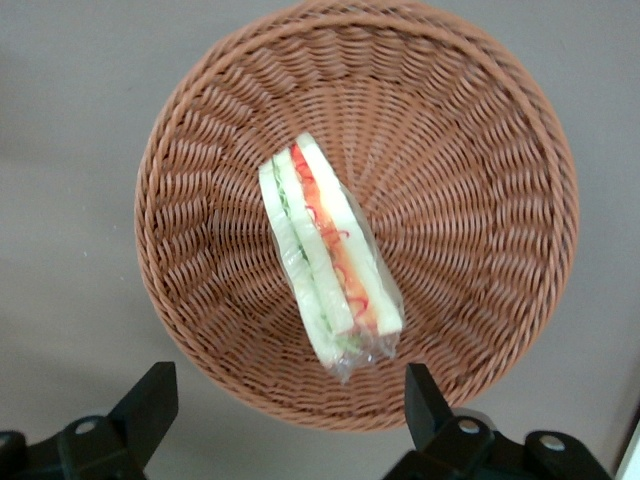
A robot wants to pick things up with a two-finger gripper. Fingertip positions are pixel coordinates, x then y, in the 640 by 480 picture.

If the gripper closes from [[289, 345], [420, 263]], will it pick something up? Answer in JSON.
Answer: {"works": true}

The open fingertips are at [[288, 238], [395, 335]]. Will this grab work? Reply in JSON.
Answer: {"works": false, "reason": "slips"}

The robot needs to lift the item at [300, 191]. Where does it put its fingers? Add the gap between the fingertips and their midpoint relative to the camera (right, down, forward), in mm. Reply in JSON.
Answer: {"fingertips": [[265, 305], [406, 237]], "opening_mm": 89, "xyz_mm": [6, 15, 218]}

